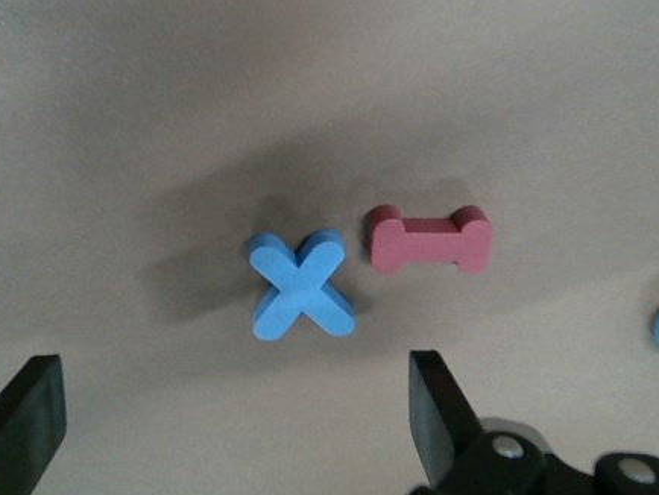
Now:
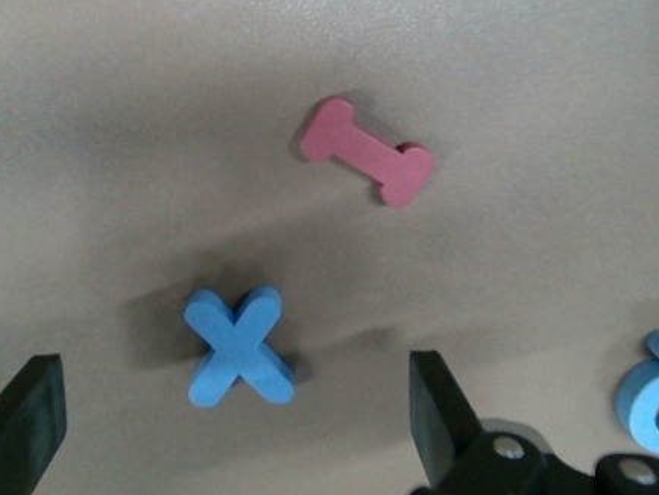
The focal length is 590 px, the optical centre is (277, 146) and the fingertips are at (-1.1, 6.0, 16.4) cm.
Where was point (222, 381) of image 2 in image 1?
[286, 318]
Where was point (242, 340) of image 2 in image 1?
[306, 280]
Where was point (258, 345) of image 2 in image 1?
[322, 285]
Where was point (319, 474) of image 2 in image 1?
[375, 392]
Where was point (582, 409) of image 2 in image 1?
[621, 331]
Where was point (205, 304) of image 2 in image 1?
[269, 248]
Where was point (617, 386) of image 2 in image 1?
[657, 310]
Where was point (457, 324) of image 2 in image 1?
[510, 258]
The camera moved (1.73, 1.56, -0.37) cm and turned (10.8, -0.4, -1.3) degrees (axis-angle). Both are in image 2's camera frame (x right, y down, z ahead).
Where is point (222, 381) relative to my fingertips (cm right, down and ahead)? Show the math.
Same point in image 1: (286, 318)
Lens distortion: small
Without the rotation = (286, 318) rotated by (-10.8, 0.4, 1.3) degrees = (285, 448)
Shift in y = 448 - 381 = 67 px
Pixels from centre = 448 - 146 = 302 px
Depth = (focal length × move down - pixels from centre × move ahead) / shift = (590 × 1.56 - 302 × (-0.37)) / 67 = (920.4 - (-111.74)) / 67 = 1032.14 / 67 = 15.4 cm
Right of the camera = (x - centre x) × depth / focal length = (222 - 277) × 15.4 / 590 = -1.4 cm
Down from the camera = (y - centre y) × depth / focal length = (381 - 146) × 15.4 / 590 = 6.1 cm
Offset = (right, down, depth) - fingertips = (-1.4, 6.1, 15.4) - (-1.1, 6.0, 16.4) = (-0.3, 0.1, -1.0) cm
Between the fingers? yes
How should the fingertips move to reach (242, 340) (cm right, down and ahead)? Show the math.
Same point in image 1: (306, 280)
Lens distortion: small
Without the rotation = (306, 280) rotated by (-10.8, 0.4, 1.3) degrees = (308, 405)
Shift in x = 308 - 242 = 66 px
Pixels from centre = 308 - 277 = 31 px
Depth = (focal length × move right - pixels from centre × move ahead) / shift = (590 × 1.73 - 31 × (-0.37)) / 66 = (1020.7 - (-11.47)) / 66 = 1032.17 / 66 = 15.6 cm
Right of the camera = (x - centre x) × depth / focal length = (242 - 277) × 15.6 / 590 = -0.9 cm
Down from the camera = (y - centre y) × depth / focal length = (340 - 146) × 15.6 / 590 = 5.1 cm
Offset = (right, down, depth) - fingertips = (-0.9, 5.1, 15.6) - (-1.1, 6.0, 16.4) = (0.2, -0.9, -0.8) cm
Between the fingers? yes
